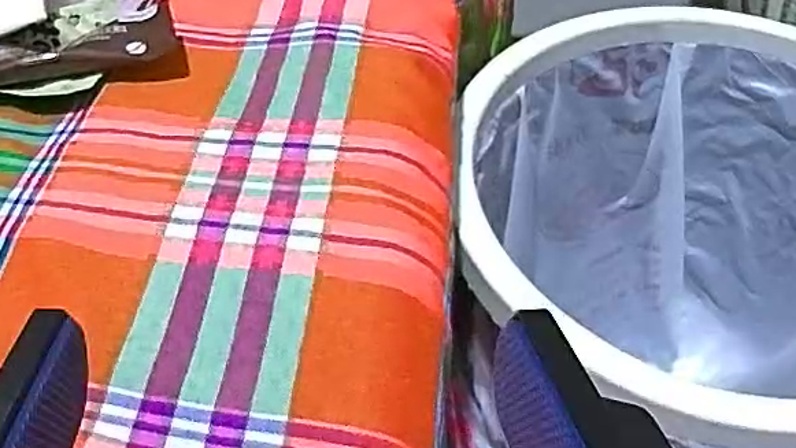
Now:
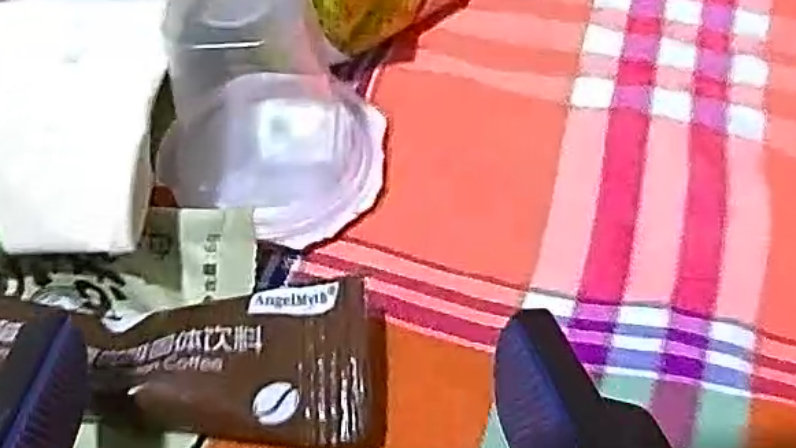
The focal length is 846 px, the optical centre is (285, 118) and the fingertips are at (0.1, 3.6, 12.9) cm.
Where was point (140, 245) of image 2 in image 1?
[42, 37]
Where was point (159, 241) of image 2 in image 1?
[48, 27]
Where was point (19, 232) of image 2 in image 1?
out of view
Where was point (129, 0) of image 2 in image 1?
out of view
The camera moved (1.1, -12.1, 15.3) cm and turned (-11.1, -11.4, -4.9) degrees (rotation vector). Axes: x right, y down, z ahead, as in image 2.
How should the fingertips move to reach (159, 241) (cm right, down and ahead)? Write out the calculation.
Match in image 1: (48, 27)
Lens distortion: small
With the camera's turn undone = (48, 27) rotated by (11.1, 11.4, 4.9) degrees = (232, -152)
Disparity in y = -152 - 241 = -393 px
Pixels from centre = -152 - 118 = -270 px
Depth = (focal length * move down - pixels from centre * move ahead) / disparity = (846 * (-12.1) - (-270) * 15.3) / (-393) = (-10236.6 - (-4131)) / (-393) = -6105.6 / (-393) = 15.5 cm
Right of the camera = (x - centre x) * depth / focal length = (159 - 285) * 15.5 / 846 = -2.3 cm
Down from the camera = (y - centre y) * depth / focal length = (241 - 118) * 15.5 / 846 = 2.3 cm
Offset = (right, down, depth) - fingertips = (-2.3, 2.3, 15.5) - (0.1, 3.6, 12.9) = (-2.4, -1.3, 2.6) cm
Between the fingers? no
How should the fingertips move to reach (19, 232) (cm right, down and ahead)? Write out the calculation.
Match in image 1: out of view, so can't triangulate
Estimated depth ≈ 14.2 cm
Right of the camera ≈ -4.6 cm
Down from the camera ≈ 2.0 cm
Offset = (right, down, depth) - fingertips = (-4.6, 2.0, 14.2) - (0.1, 3.6, 12.9) = (-4.7, -1.6, 1.3) cm
Between the fingers? no
